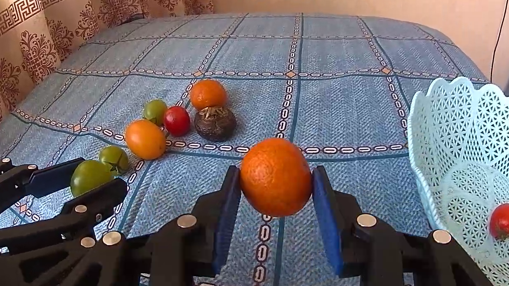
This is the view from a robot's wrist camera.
Query: the small orange fruit at pixel column 276, row 175, width
Result: approximately 32 mm
Query: how far is it the blue patterned cloth at pixel column 331, row 84 to the red tomato at pixel column 177, row 120
Result: approximately 177 mm
